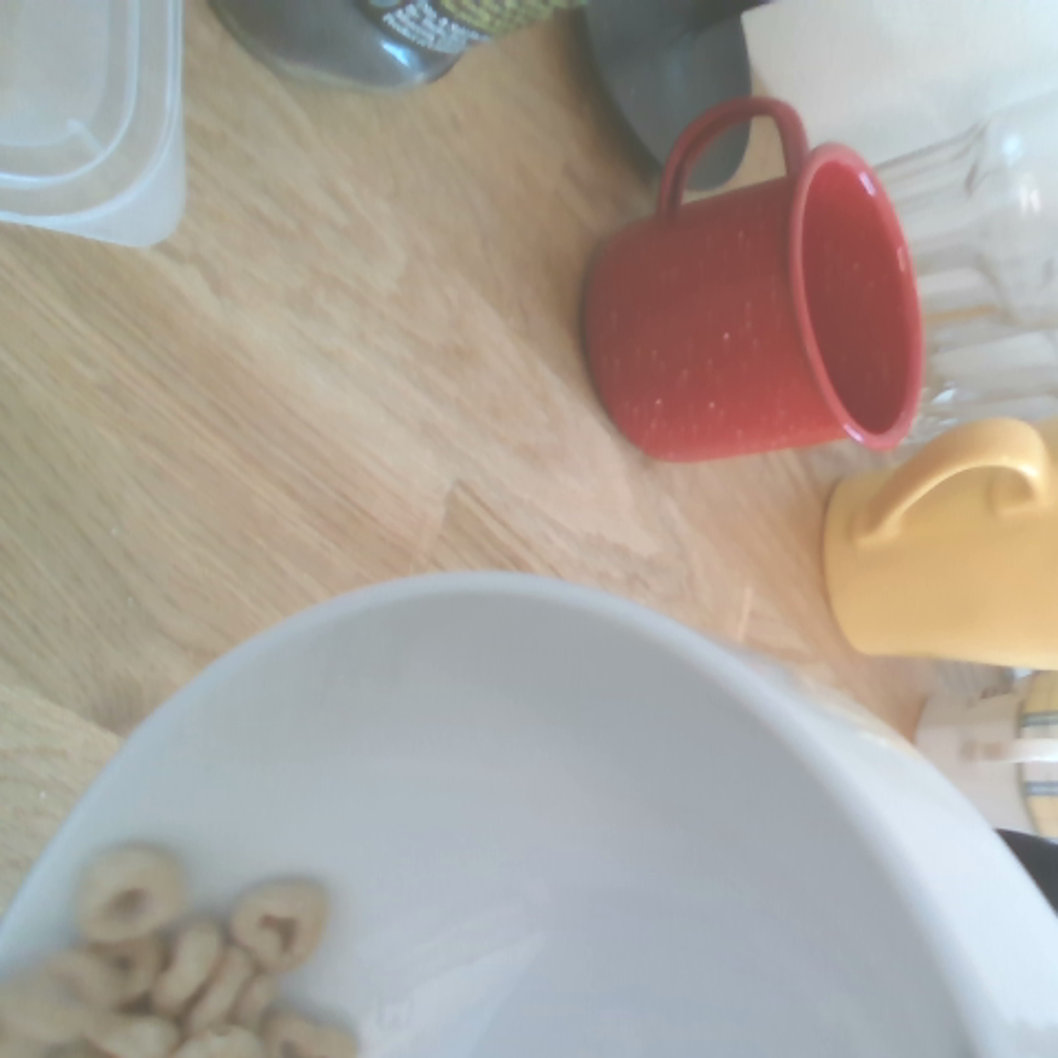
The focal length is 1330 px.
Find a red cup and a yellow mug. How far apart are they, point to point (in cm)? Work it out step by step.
Red cup: pixel (752, 318), depth ≈ 35.9 cm
Yellow mug: pixel (1010, 545), depth ≈ 46.7 cm
Gap in the image plane ≈ 11.3 cm
Depth gap = 46.7 - 35.9 = 10.8 cm
Distance = √(gap in the image plane² + depth gap²) = √(11.3² + 10.8²) = 15.6 cm
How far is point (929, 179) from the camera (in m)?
0.490
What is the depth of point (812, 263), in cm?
42.1
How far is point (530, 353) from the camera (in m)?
0.382
